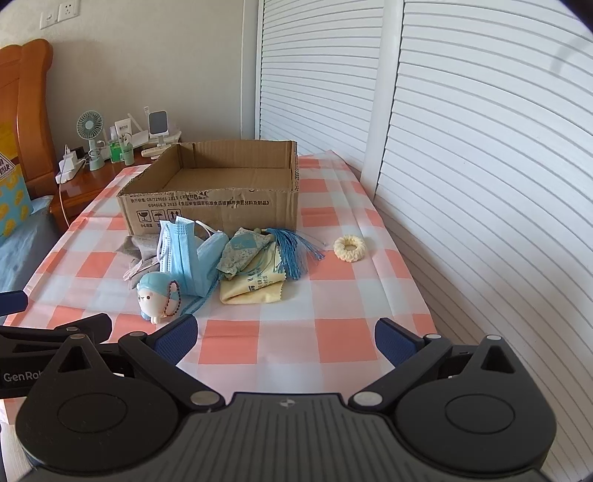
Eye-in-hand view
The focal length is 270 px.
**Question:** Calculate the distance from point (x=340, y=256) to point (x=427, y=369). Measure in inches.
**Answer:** 11.4

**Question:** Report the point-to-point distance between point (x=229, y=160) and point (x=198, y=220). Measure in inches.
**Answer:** 9.6

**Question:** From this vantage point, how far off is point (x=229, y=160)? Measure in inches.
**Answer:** 21.6

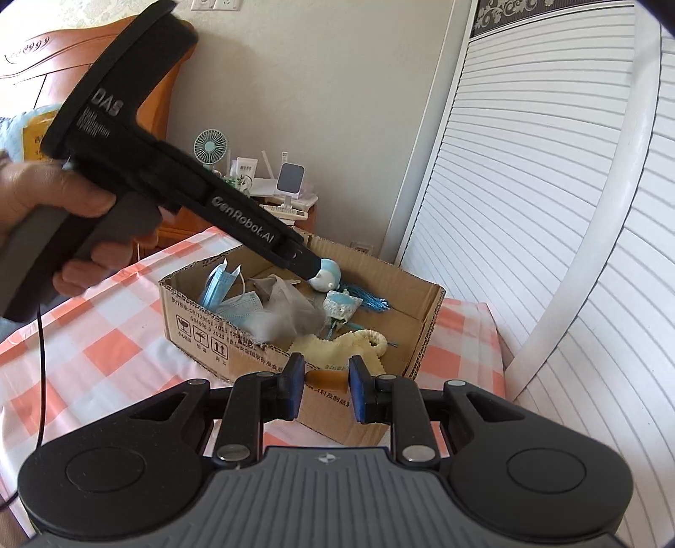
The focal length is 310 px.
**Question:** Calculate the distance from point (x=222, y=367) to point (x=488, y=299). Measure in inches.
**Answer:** 19.5

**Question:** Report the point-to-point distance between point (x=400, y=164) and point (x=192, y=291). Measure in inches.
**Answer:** 34.4

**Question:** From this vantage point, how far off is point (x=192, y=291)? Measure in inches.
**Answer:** 13.1

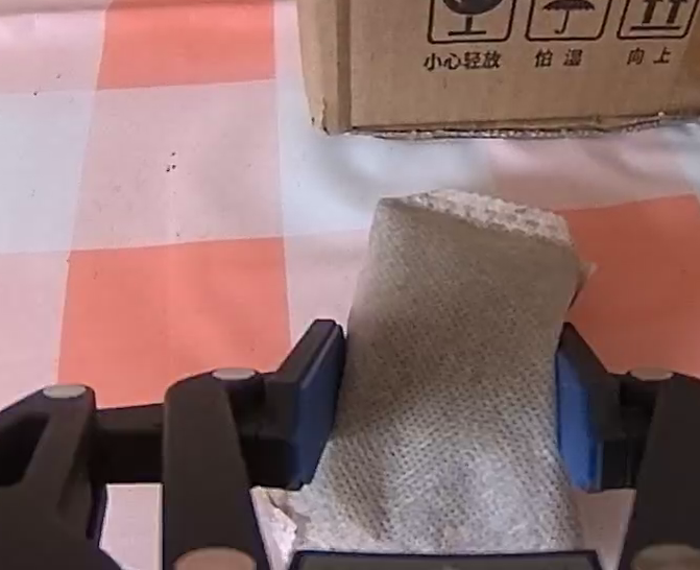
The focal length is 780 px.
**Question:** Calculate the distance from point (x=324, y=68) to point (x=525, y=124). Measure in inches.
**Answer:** 2.3

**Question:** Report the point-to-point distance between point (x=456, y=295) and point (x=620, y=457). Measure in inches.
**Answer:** 2.3

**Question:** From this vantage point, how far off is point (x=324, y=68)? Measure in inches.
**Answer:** 7.3

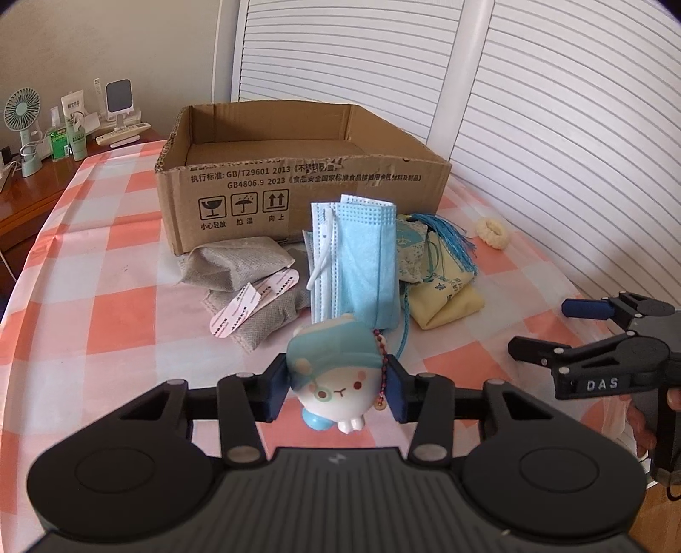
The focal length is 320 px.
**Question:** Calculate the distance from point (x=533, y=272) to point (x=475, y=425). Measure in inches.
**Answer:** 8.3

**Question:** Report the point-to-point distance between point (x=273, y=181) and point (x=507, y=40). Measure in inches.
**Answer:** 17.3

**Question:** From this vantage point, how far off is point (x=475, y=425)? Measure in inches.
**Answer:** 6.7

